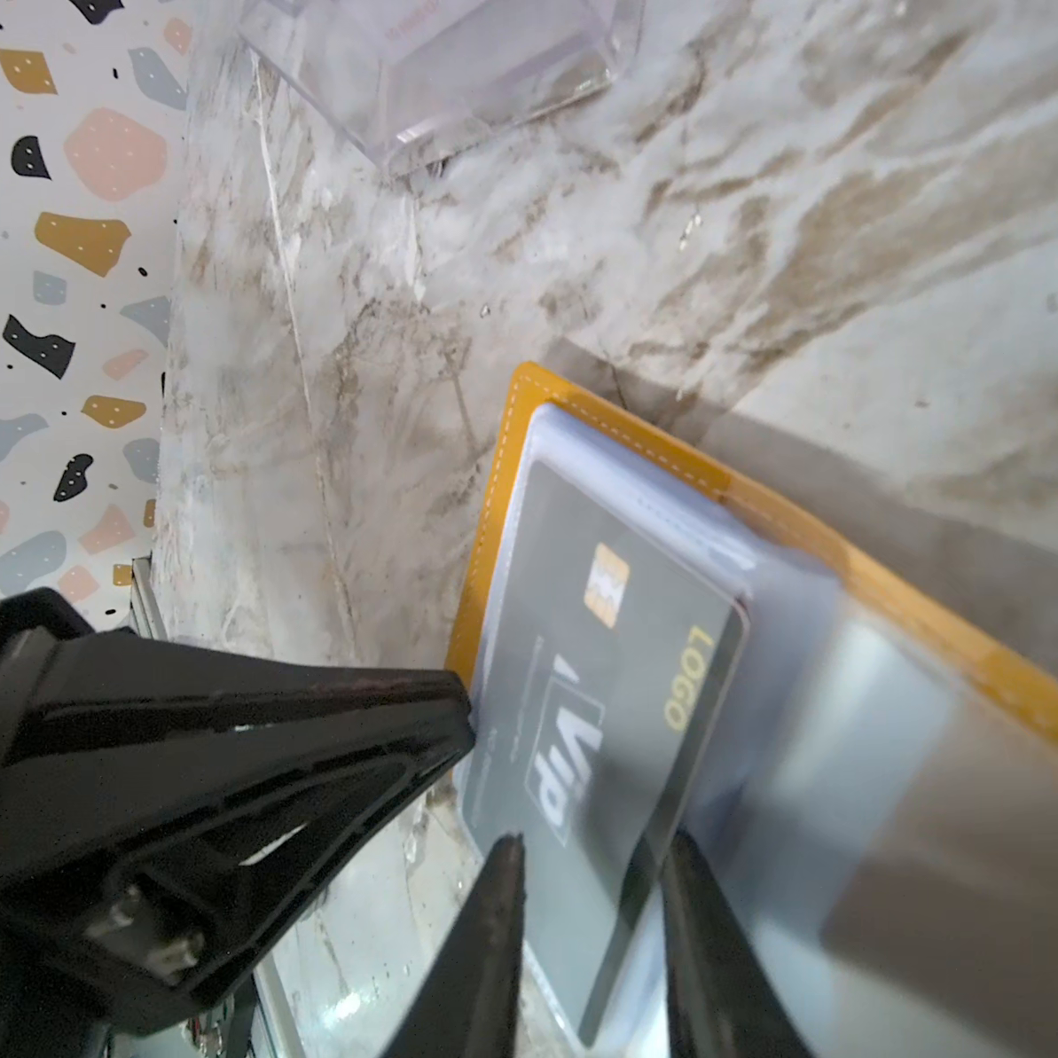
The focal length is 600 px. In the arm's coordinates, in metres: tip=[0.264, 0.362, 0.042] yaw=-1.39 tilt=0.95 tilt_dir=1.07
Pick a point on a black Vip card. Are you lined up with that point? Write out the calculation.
Black Vip card: at (615, 633)
Going straight down, the gripper lands at: (607, 857)
Gap right in the picture ≈ 0.004 m
Gap up in the picture ≈ 0.035 m
Picture right, in the arm's axes = (cos(yaw), sin(yaw)) = (cos(-1.39), sin(-1.39)) = (0.180, -0.984)
Picture up, in the arm's axes = (-sin(yaw), cos(yaw)) = (0.984, 0.180)
Move = gap right × picture right + gap up × picture up = 0.004 × (0.180, -0.984) + 0.035 × (0.984, 0.180) = (0.035, 0.002) m
Target = tip + move = (0.264, 0.362) + (0.035, 0.002) = (0.299, 0.364) m
Distance to move = √(0.035² + 0.002²) = 0.035 m
Lined up (within 0.02 m)? 0.035 ≥ 0.02, so no
